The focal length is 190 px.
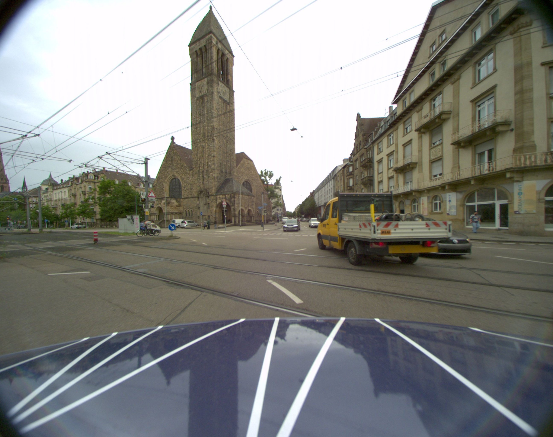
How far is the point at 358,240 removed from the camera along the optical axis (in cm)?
522

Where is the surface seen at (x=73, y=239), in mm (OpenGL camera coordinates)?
(-19041, -1709, -18107)

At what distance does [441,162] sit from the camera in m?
20.7

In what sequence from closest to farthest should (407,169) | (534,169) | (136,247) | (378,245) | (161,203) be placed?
(378,245)
(136,247)
(534,169)
(407,169)
(161,203)

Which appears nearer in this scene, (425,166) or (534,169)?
(534,169)

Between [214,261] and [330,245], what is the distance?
4.49 metres

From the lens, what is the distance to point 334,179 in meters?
66.5

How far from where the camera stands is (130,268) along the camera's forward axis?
667 centimetres

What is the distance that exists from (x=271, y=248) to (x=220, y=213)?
112 feet

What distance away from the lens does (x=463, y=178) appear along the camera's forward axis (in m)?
18.0

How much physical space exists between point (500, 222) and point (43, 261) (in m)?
28.0

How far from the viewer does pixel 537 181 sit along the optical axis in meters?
13.0

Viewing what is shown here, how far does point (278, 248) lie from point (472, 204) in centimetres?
1877

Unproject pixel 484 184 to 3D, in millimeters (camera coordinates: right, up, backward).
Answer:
(16982, 3006, -15924)

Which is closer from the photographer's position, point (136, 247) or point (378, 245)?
point (378, 245)

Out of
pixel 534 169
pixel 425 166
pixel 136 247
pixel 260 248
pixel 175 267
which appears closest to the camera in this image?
pixel 175 267

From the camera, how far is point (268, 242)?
524 inches

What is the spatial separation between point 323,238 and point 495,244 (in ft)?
39.4

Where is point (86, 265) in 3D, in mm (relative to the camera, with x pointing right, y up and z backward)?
(-7119, -1678, -7229)

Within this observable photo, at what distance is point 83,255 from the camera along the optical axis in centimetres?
931

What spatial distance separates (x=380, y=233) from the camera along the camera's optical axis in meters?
4.59

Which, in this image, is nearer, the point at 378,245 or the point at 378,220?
the point at 378,245

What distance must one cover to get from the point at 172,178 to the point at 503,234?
184ft
